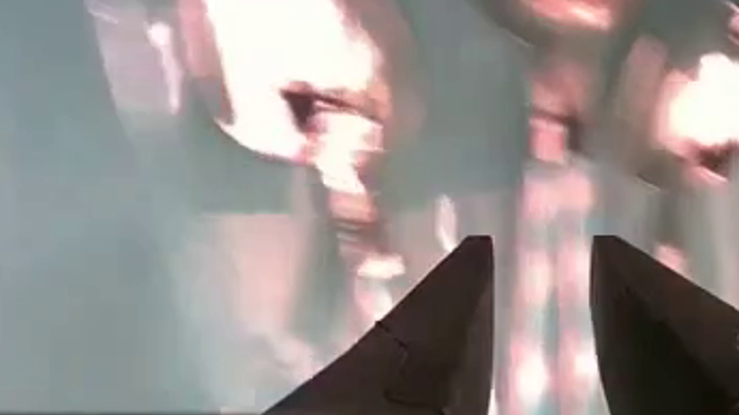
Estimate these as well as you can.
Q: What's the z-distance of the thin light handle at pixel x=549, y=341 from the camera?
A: 187 millimetres
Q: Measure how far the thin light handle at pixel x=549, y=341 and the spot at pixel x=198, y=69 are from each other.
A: 114 millimetres
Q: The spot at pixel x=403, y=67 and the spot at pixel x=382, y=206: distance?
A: 35 millimetres
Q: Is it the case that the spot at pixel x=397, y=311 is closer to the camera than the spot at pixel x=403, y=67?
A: yep
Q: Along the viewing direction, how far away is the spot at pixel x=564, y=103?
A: 171 millimetres
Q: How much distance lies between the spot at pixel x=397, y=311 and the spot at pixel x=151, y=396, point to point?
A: 134 millimetres
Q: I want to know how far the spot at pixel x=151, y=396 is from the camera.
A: 196 millimetres
